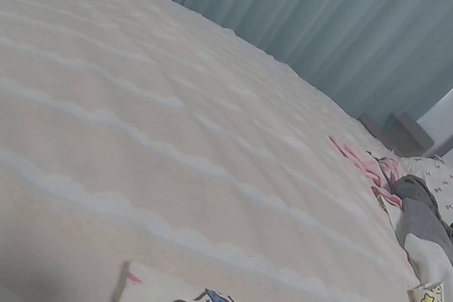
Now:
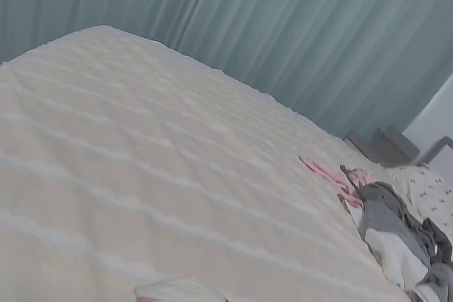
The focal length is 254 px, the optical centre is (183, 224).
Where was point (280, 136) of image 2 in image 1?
[306, 110]
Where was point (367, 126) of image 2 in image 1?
[381, 109]
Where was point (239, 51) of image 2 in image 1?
[251, 16]
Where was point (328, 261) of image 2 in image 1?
[382, 284]
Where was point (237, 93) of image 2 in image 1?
[254, 57]
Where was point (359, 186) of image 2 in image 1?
[392, 178]
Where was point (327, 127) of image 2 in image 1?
[340, 107]
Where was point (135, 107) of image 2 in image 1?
[130, 53]
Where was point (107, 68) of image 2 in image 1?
[96, 9]
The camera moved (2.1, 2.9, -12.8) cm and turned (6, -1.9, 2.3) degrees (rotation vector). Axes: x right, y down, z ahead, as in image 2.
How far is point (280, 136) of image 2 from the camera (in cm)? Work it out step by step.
In image 1: (306, 110)
Lens distortion: too large to triangulate
Estimated depth ≈ 68.5 cm
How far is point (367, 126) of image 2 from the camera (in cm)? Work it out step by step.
In image 1: (381, 109)
Lens distortion: too large to triangulate
Estimated depth ≈ 148.2 cm
